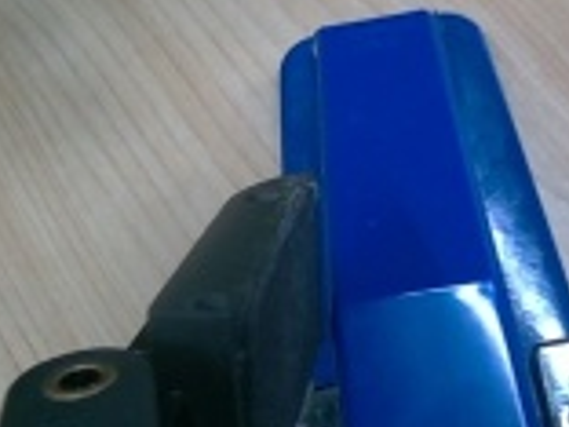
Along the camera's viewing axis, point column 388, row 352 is 12.9cm out.
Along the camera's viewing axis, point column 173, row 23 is 21.4cm out.
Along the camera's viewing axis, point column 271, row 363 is 7.7cm out.
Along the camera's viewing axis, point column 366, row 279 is 13.7cm out.
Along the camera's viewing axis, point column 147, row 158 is 19.6cm out.
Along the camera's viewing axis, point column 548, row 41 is 18.5cm out.
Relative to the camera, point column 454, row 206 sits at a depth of 14.2cm.
